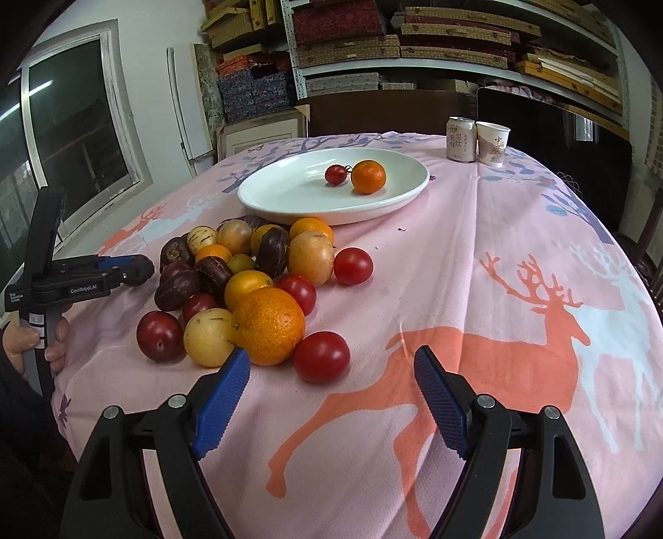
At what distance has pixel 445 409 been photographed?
0.08 m

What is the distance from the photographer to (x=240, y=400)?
0.13 meters

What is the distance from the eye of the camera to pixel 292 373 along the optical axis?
143 millimetres

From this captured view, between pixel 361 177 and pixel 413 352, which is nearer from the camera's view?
pixel 413 352

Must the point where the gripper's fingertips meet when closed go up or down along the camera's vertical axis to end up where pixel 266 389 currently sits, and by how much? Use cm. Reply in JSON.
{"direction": "down", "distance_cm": 2.6}

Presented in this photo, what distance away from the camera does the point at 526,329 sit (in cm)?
13.8

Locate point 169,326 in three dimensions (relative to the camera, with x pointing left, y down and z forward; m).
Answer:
(0.118, 0.031, 0.154)

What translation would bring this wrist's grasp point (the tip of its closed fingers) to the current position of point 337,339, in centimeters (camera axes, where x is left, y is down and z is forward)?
(-0.1, -0.5, 1.0)

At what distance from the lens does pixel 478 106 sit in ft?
2.60

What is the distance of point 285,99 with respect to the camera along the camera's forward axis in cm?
121.2

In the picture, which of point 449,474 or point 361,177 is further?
point 361,177

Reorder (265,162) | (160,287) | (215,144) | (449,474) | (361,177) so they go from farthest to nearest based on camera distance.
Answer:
1. (215,144)
2. (265,162)
3. (361,177)
4. (160,287)
5. (449,474)

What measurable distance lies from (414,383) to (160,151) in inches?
63.52

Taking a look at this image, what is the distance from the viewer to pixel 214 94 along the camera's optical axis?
48.10 inches

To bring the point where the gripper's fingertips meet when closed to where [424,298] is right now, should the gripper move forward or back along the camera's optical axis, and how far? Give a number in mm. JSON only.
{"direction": "forward", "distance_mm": 47}

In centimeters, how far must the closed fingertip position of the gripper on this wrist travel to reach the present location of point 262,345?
3.9

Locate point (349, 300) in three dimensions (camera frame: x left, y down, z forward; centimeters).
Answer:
(-1.2, 1.3, 18.7)

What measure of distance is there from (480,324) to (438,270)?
6.1 centimetres

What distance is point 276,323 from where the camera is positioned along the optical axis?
0.434 feet

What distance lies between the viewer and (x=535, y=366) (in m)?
0.12

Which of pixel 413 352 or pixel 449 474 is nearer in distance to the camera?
pixel 449 474

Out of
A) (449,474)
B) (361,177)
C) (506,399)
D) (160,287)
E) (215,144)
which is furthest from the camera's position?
(215,144)

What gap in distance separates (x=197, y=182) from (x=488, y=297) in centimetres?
61.6

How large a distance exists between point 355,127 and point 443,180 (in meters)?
1.02

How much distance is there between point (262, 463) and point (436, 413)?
0.09 meters

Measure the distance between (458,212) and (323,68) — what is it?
1275 millimetres

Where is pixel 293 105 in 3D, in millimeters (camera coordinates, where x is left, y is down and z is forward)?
(231, -1039, 1228)
